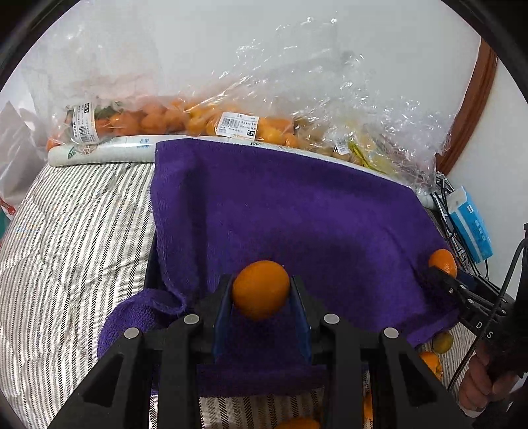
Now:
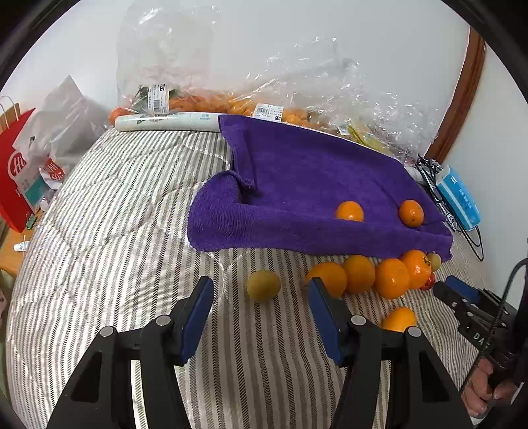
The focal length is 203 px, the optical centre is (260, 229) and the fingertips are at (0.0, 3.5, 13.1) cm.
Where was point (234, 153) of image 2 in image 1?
[158, 235]
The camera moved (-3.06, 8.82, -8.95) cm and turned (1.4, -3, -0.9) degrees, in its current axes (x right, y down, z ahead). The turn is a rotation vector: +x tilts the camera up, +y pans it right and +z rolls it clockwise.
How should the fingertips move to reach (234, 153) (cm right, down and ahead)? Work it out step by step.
Same point in image 1: (158, 235)
Lens distortion: small
Corrected for the turn = (158, 235) rotated by (-1.4, 3, 0.9) degrees = (171, 238)
Parallax in y = 238 - 153 = 85 px
Pixels from centre = 238 - 229 = 9 px
Depth = (focal length · move down - pixels from centre · move ahead) / parallax = (203 · 8.82 - 9 · (-8.95)) / 85 = (1790.46 - (-80.55)) / 85 = 1871.01 / 85 = 22.0 cm
Right of the camera ≈ -3.0 cm
Down from the camera ≈ -8.7 cm
From the fingertips = (right, down, depth) - fingertips = (-3.0, -8.7, 22.0) - (0.0, 3.5, 13.1) = (-3.0, -12.2, 8.9) cm
Between the fingers? no
